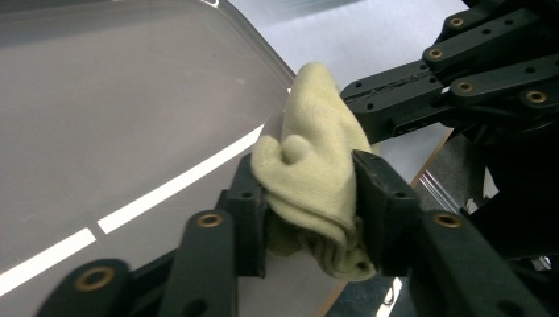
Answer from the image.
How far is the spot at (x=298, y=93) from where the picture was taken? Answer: 9.9 centimetres
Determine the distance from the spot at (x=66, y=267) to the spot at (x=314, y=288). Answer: 8.4 centimetres
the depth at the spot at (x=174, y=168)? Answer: 11.1 centimetres
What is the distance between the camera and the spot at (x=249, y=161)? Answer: 9.1 centimetres
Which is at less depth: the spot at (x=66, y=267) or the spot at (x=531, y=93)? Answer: the spot at (x=66, y=267)
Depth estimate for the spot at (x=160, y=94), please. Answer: 12.2 centimetres
